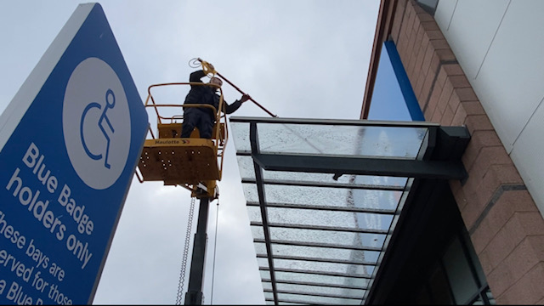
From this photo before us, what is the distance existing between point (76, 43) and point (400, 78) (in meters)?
5.50

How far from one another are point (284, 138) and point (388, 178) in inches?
59.5

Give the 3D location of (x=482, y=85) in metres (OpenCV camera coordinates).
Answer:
(2.27, -0.73, 4.09)

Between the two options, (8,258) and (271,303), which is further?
(271,303)

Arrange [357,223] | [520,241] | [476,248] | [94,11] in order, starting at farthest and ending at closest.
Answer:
[357,223], [476,248], [520,241], [94,11]

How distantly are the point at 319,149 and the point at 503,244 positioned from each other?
6.76ft

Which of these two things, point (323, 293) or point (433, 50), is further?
point (323, 293)

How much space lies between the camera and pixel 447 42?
490cm

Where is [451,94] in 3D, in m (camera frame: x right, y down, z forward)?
(2.03, -0.66, 4.29)

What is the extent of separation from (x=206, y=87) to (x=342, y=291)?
4803mm

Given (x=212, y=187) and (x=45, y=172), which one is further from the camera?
(x=212, y=187)

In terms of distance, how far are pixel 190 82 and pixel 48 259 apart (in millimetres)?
6342

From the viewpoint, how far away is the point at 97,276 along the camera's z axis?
1311 millimetres

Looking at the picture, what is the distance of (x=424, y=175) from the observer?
4.17 metres

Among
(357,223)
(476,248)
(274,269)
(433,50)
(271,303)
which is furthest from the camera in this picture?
(271,303)

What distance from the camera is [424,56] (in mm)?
5000

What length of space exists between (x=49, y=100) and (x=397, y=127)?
3.60 m

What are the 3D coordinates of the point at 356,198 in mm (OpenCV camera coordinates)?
(1191, 640, 5348)

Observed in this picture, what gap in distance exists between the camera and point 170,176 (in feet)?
21.0

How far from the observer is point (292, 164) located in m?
4.40

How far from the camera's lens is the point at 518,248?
3.17 m

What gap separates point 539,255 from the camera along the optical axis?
9.70 feet

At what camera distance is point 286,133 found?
4391 mm
